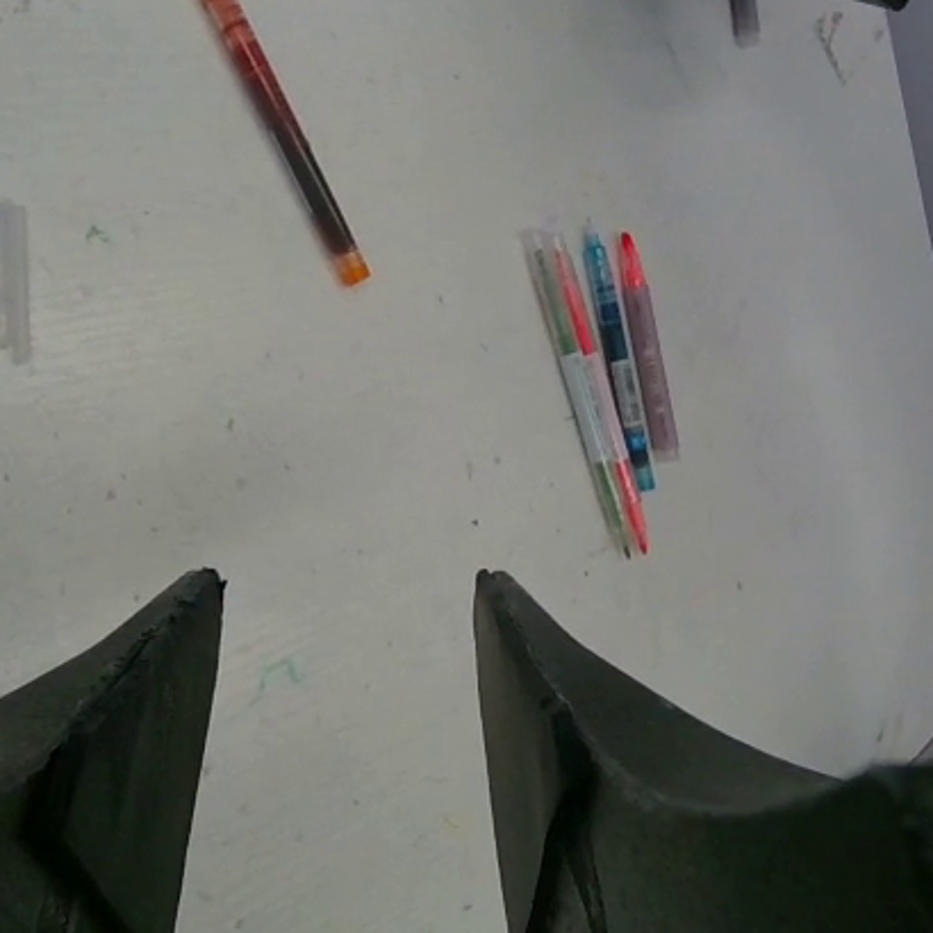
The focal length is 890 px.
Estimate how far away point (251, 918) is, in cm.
27.3
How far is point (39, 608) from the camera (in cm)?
24.3
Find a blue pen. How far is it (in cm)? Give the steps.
Position in the image: (597, 258)
Opposite edges: (589, 226), (647, 490)
Apparent span = sqrt((647 - 589)^2 + (490 - 226)^2) = 270 px
True span ≈ 12.0 cm
Distance = focal length * true span / apparent span = 890 * 12.0 / 270 = 39.6 cm
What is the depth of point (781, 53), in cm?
50.7
